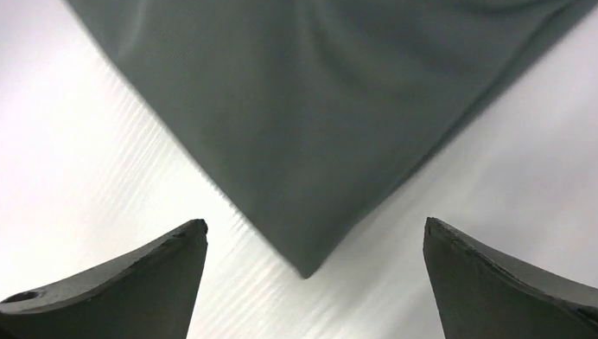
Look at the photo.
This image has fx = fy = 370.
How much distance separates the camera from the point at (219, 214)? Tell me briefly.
The depth is 7.8 inches.
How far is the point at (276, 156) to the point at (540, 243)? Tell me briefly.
My estimate is 5.0 inches.
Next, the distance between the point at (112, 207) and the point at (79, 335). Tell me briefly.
~6.1 inches
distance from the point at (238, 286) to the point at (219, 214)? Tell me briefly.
About 1.5 inches.
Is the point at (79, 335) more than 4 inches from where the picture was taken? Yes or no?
No.
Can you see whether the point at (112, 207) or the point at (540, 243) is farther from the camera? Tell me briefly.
The more distant is the point at (112, 207).
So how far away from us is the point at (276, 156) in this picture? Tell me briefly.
7.2 inches from the camera.
